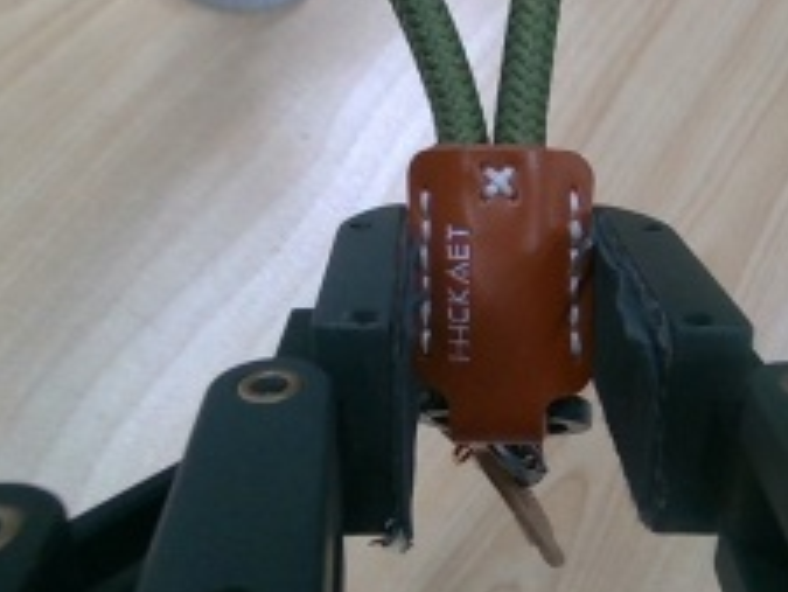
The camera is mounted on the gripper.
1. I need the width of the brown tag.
2.3 cm
